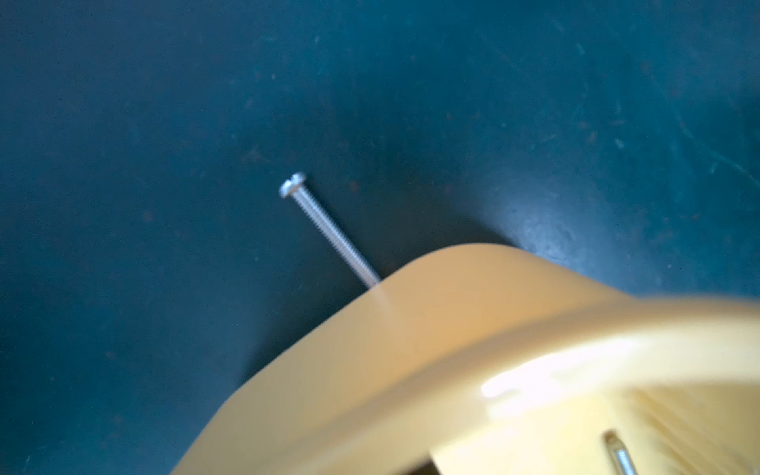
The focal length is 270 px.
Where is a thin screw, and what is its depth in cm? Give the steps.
Pixel: (294, 189)
Edges: (288, 179), (366, 286)
Size in the image = √((366 - 288)² + (286 - 179)²) = 132 px
Real size ≈ 4.1 cm
Distance from the camera = focal length · real size / size in the image = 270 · 4.1 / 132 = 8.4 cm
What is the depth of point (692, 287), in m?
0.091
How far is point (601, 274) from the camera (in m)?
0.090
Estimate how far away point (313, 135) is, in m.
0.080
